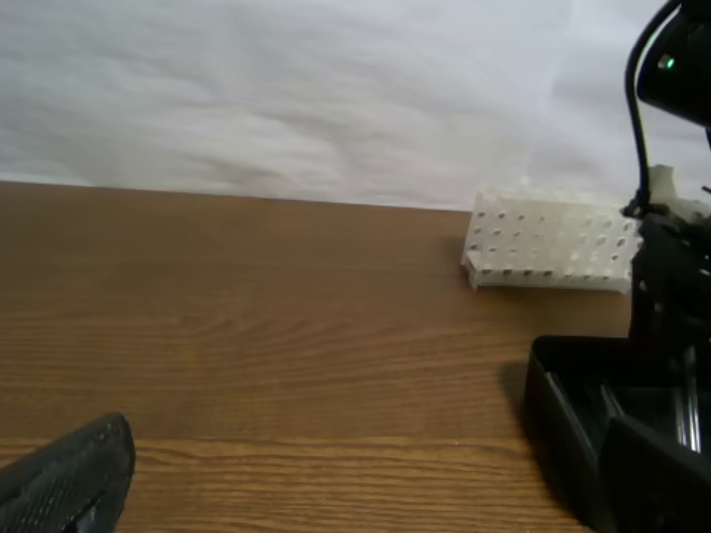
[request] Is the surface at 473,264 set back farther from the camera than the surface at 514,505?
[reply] Yes.
